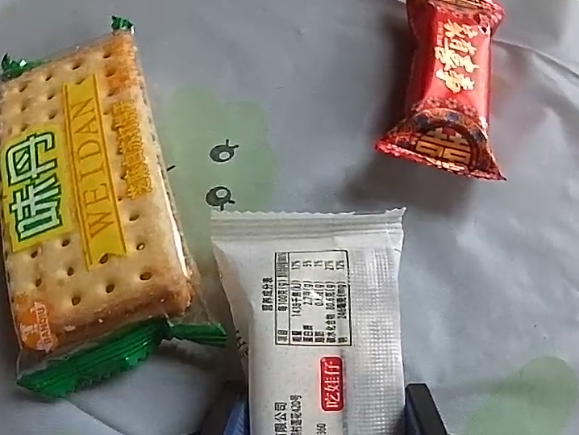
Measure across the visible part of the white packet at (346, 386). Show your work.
Physical size ≈ 3.6 cm
Opposite edges: (249, 390), (403, 384)
Size in the image = √((403 - 249)² + (390 - 384)²) = 154 px
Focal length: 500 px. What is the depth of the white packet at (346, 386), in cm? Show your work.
Depth = focal length · physical size / size in the image = 500 · 3.6 / 154 = 11.7 cm
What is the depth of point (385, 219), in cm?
12.6
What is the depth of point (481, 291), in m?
0.131
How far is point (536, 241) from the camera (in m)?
0.136
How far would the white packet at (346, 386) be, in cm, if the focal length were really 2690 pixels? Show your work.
Depth = focal length · physical size / size in the image = 2690 · 3.6 / 154 = 62.9 cm
